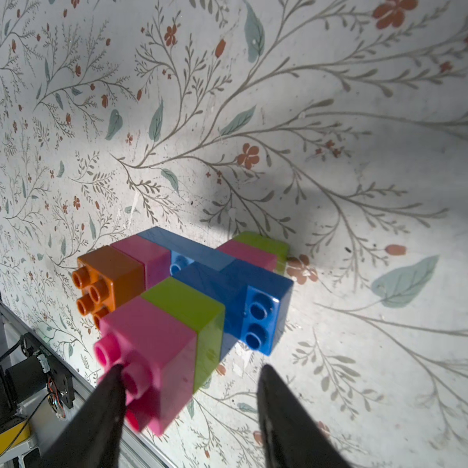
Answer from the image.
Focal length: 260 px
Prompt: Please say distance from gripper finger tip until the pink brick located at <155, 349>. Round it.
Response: Roughly 2 centimetres.

